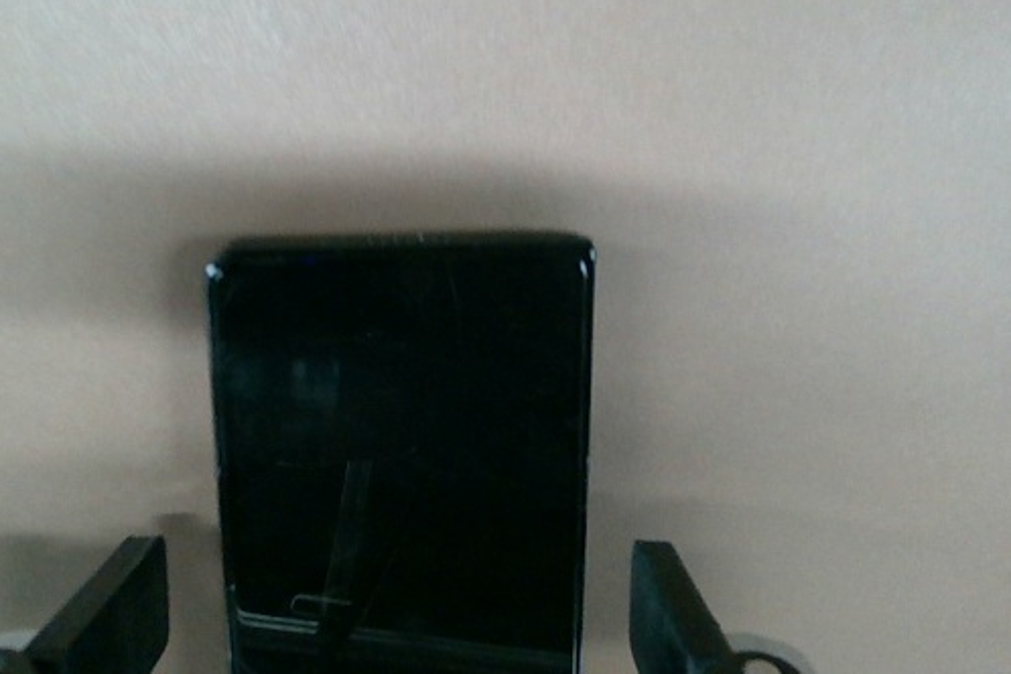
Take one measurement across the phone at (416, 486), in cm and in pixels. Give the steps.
Actual span ~ 6.4 cm
Opposite edges: (220, 486), (585, 486)
Apparent span = 585 - 220 = 365 px
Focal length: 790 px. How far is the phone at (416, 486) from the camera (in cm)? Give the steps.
Distance = focal length * actual span / apparent span = 790 * 6.4 / 365 = 13.9 cm
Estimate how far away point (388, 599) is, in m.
0.141
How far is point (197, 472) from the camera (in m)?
0.150
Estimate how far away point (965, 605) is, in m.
0.188
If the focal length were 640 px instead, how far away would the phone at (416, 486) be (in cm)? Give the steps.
Distance = focal length * actual span / apparent span = 640 * 6.4 / 365 = 11.2 cm
